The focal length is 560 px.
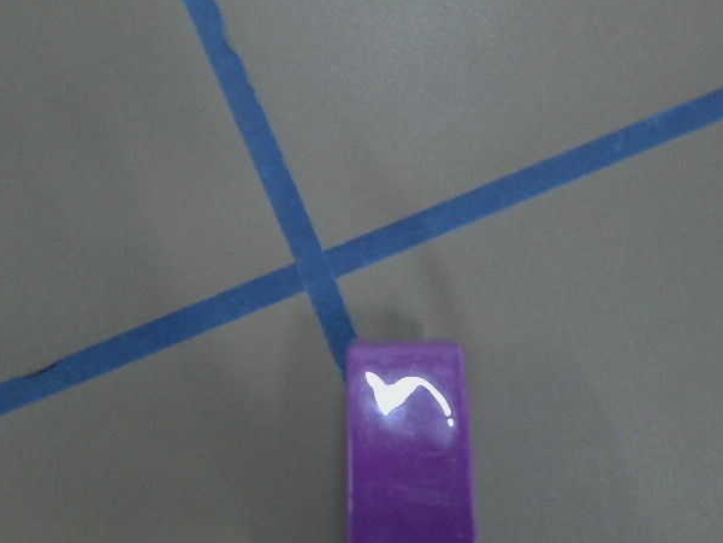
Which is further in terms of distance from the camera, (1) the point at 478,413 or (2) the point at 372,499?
(1) the point at 478,413

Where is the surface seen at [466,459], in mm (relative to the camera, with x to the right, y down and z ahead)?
(27, 48, 142)

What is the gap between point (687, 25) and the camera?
0.187 m

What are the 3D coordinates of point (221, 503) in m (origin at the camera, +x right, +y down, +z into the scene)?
(-0.045, 0.075, 0.180)

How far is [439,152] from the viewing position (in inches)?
7.34

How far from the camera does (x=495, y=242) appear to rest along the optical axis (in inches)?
7.23

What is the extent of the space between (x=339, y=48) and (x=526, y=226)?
8.6 centimetres

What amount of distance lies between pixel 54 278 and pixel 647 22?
0.216m

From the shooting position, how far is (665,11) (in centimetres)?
18.8

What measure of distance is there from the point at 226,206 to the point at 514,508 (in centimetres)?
13.6

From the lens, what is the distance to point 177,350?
7.26 inches

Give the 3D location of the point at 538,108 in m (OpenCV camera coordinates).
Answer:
(0.059, -0.054, 0.186)

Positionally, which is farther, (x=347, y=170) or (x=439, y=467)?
(x=347, y=170)

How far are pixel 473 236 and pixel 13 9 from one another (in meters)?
0.176

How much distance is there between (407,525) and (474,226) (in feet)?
0.308

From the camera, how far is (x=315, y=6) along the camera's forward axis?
0.191 metres

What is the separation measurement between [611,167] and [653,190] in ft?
0.051

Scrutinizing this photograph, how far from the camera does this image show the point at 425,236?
18.4cm

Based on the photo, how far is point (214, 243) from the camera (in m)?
0.187

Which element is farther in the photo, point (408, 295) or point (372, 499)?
point (408, 295)

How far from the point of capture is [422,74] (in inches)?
7.42
